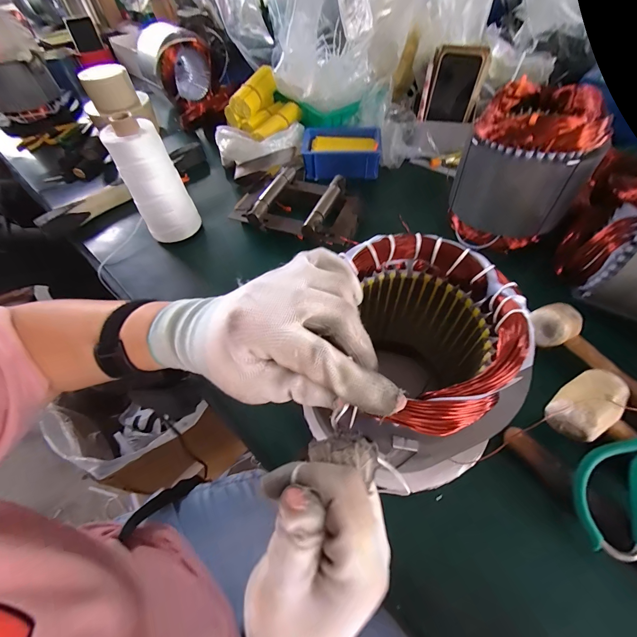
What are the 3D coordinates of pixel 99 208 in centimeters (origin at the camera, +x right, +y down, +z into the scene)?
(-39.8, -20.0, 54.8)

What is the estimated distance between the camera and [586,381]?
29.6 cm

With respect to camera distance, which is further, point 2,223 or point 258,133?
point 2,223

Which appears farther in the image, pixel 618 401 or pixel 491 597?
pixel 618 401

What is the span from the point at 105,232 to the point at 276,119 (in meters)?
0.40

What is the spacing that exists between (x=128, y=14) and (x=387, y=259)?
173.0cm

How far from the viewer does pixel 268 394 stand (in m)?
0.18

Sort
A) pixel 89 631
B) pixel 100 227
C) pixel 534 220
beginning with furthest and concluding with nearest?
pixel 100 227 → pixel 534 220 → pixel 89 631

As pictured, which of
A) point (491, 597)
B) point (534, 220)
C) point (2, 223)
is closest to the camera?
point (491, 597)

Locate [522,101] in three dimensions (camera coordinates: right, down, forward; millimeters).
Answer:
(277, -294, 408)

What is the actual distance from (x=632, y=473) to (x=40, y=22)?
2570 mm

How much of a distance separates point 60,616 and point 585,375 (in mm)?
457

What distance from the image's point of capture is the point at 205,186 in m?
0.62

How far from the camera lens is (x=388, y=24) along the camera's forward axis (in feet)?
2.01

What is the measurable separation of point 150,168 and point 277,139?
9.72 inches

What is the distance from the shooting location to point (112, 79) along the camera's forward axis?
55.3 centimetres

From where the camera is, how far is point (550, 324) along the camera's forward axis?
0.32m

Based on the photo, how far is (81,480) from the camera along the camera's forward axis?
1008 millimetres

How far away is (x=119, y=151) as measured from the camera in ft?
1.26

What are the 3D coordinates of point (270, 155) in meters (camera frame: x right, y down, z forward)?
(-0.090, -0.302, 0.556)

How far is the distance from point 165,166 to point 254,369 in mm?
395

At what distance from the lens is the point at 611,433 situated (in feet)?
0.89
